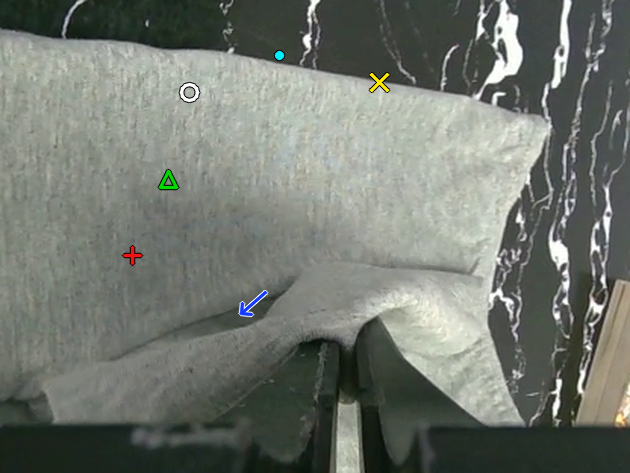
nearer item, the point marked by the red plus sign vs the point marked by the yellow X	the point marked by the red plus sign
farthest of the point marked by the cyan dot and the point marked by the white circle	the point marked by the cyan dot
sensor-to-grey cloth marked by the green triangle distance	19.5 cm
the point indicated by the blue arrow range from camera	21.7 cm
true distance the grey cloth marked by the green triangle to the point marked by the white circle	2.9 cm
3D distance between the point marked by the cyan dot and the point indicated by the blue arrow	9.6 cm
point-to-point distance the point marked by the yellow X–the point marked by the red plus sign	12.2 cm
